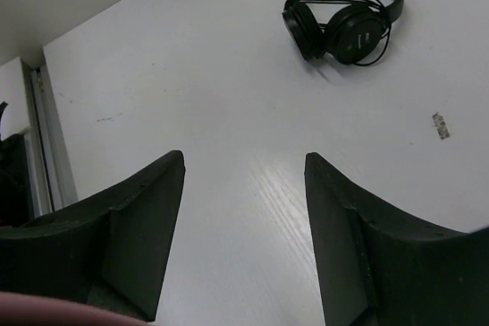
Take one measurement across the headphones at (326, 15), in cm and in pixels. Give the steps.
True size ≈ 12.8 cm
Endpoints: (283, 11), (392, 22)
Size in pixels = √((392 - 283)² + (22 - 11)²) = 110 px
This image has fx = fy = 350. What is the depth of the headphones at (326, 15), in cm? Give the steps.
Depth = focal length · true size / size in pixels = 350 · 12.8 / 110 = 40.7 cm
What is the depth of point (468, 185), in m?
0.32
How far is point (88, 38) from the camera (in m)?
0.62
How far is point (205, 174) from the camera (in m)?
0.40
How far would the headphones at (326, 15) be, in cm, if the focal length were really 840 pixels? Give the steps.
Depth = focal length · true size / size in pixels = 840 · 12.8 / 110 = 97.7 cm
